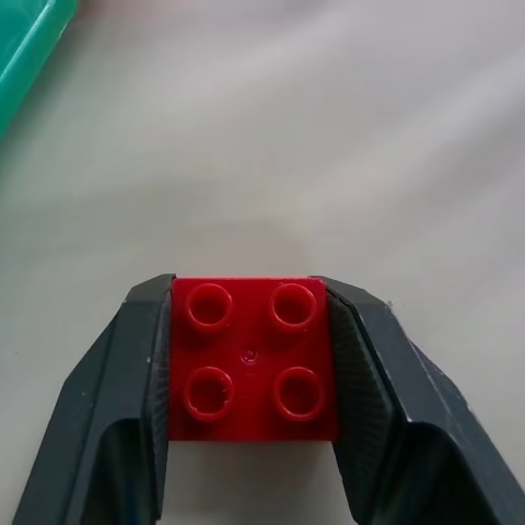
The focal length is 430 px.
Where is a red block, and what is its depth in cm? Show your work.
Pixel: (251, 360)
Endpoints: (253, 279), (253, 440)
Size in the image = 440 - 279 = 161 px
True size ≈ 3.0 cm
Depth = focal length × true size / size in the image = 430 × 3.0 / 161 = 8.0 cm
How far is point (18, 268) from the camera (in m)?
0.109
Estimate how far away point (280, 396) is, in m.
0.079
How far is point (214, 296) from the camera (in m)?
0.084
